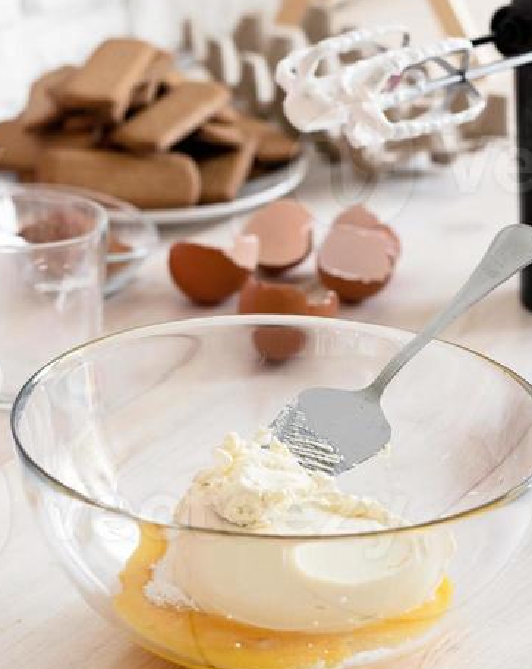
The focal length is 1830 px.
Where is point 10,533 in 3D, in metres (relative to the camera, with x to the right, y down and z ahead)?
(-0.12, 0.09, 0.86)

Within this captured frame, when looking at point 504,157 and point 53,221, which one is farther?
point 504,157

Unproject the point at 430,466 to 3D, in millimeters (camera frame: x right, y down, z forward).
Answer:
(74, 60, 833)

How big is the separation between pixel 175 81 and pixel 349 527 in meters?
0.55

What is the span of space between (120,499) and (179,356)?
77 millimetres

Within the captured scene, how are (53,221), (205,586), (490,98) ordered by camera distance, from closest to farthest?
1. (205,586)
2. (53,221)
3. (490,98)

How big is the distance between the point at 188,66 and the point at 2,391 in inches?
22.2

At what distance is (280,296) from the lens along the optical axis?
100cm

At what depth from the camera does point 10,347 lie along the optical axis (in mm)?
994

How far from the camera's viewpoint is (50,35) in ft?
4.68

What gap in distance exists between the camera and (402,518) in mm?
810

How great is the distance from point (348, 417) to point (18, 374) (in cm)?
22

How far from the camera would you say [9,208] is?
1047 millimetres

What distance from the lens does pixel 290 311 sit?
1.01 m

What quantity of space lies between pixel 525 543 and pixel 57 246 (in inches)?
11.8

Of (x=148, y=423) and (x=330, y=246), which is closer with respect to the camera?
(x=148, y=423)

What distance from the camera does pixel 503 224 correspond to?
1199 millimetres

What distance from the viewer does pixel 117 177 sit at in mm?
1169

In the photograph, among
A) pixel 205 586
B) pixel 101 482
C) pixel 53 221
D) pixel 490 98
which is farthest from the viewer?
pixel 490 98

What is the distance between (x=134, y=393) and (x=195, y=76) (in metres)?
0.62

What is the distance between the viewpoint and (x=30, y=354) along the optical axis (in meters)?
0.99

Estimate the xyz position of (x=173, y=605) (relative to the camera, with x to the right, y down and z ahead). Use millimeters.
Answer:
(-36, 107, 734)

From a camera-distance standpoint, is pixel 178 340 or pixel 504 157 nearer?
pixel 178 340
